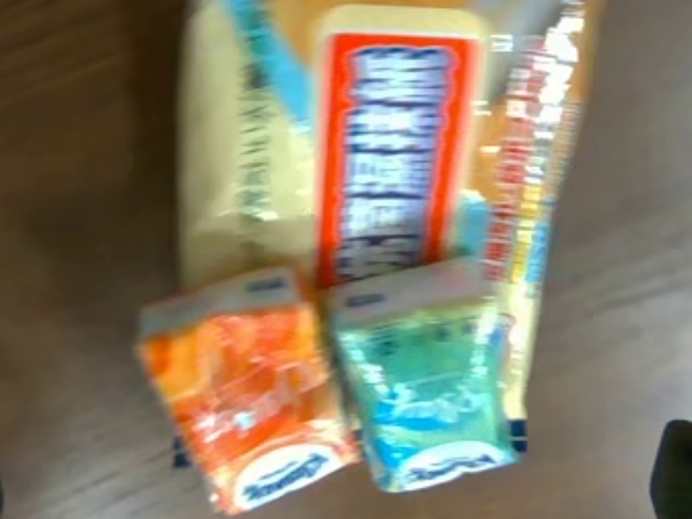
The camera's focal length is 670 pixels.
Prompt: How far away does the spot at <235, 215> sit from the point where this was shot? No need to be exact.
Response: about 208 mm

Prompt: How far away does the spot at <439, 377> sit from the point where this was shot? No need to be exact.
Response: about 207 mm

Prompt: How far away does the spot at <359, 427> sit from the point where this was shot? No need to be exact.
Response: about 226 mm

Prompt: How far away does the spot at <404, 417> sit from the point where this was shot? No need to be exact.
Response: about 213 mm

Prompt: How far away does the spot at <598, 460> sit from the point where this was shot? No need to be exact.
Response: about 303 mm

